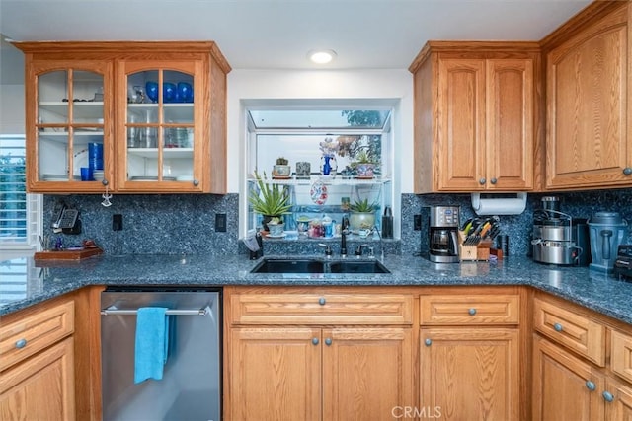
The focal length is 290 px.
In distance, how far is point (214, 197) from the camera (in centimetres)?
215

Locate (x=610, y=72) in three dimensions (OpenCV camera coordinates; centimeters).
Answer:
(139, -65, 139)

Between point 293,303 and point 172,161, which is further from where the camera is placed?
point 172,161

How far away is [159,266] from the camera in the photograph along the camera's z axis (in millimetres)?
1713

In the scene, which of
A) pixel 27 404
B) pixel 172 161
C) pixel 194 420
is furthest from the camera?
pixel 172 161

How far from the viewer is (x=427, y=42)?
5.85 ft

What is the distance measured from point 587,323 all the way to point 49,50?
3124mm

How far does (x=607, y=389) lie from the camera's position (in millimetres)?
1077

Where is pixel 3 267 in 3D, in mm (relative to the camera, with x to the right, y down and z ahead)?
(-1759, 322, 1659)

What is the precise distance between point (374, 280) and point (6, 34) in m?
2.49

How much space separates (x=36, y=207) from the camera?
2.50 m

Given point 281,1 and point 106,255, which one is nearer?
point 281,1

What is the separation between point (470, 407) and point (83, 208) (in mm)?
2727

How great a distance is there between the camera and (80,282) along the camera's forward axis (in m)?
1.41

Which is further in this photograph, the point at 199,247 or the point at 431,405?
the point at 199,247

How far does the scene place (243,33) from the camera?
169 centimetres

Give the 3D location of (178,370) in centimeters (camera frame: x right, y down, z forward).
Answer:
(-68, 79, 146)

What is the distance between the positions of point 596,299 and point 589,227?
2.58ft

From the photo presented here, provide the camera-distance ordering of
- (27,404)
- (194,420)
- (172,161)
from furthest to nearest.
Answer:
(172,161) > (194,420) > (27,404)

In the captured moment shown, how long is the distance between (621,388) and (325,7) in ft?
6.48

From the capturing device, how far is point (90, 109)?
1.86m

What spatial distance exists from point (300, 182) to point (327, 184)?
0.69 ft

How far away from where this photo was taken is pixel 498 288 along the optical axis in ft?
4.84
